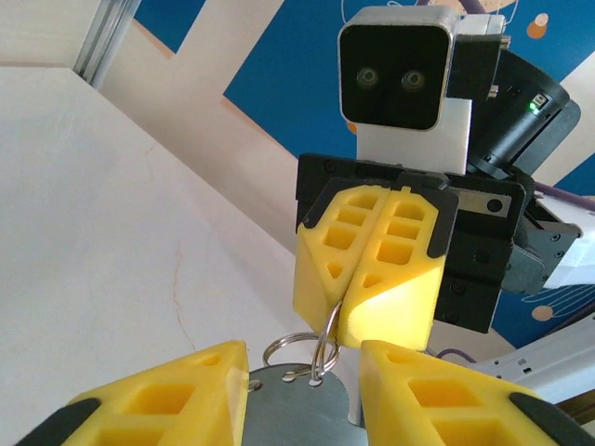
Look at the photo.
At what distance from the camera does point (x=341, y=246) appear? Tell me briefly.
The camera is 12.6 centimetres from point (x=341, y=246).
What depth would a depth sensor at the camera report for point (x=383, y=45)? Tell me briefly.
About 13.4 centimetres from the camera.
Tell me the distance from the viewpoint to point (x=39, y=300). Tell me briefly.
It's 33.3 centimetres away.
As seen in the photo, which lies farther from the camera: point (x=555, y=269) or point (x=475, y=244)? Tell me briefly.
It's point (x=555, y=269).
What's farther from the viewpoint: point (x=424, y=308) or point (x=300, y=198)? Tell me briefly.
It would be point (x=300, y=198).
